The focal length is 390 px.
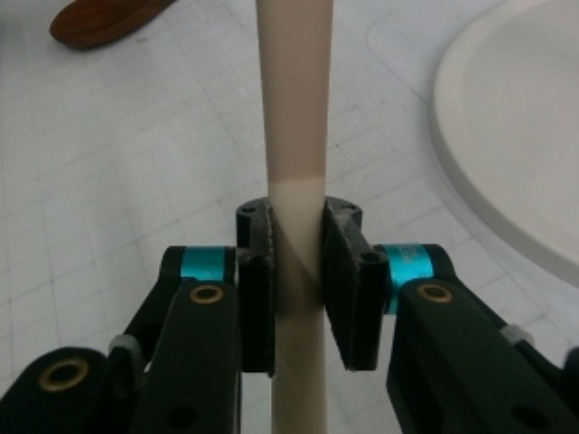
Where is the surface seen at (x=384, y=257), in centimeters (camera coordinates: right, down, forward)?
(1.8, 0.8, 7.5)

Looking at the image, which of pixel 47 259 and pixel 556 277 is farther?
pixel 47 259

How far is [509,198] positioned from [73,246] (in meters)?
0.212

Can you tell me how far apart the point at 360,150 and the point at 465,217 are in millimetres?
61

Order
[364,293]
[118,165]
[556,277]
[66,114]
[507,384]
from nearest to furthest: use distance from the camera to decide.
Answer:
1. [507,384]
2. [364,293]
3. [556,277]
4. [118,165]
5. [66,114]

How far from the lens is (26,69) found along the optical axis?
30.0 centimetres

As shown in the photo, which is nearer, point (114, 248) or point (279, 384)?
point (279, 384)

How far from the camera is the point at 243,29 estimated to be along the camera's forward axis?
28.4 cm

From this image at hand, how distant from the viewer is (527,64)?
21.3 centimetres

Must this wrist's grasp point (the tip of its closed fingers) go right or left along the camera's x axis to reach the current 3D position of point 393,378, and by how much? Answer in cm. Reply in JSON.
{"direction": "right", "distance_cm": 2.1}

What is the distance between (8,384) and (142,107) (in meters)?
0.175

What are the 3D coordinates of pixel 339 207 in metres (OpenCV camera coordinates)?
(0.011, -0.002, 0.093)

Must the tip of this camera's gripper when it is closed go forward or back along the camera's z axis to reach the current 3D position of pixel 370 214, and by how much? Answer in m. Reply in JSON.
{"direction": "forward", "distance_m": 0.078}

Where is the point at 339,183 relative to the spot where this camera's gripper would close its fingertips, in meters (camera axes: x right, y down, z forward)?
(0.026, -0.023, 0.089)

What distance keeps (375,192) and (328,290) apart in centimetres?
11.3

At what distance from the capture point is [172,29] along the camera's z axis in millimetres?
297

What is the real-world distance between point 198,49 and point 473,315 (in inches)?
10.68

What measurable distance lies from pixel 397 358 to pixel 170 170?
0.179m

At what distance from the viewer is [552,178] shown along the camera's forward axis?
176mm

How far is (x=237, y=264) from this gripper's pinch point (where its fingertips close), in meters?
0.036

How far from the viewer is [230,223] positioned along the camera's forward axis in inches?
7.77

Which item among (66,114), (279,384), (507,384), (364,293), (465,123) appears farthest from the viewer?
(66,114)

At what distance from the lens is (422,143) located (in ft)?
0.683

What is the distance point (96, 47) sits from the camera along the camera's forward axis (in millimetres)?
300

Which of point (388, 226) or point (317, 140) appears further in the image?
point (388, 226)

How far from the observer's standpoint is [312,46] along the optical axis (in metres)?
0.076

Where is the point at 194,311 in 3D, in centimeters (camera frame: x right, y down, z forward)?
(-1.6, 1.6, 6.3)
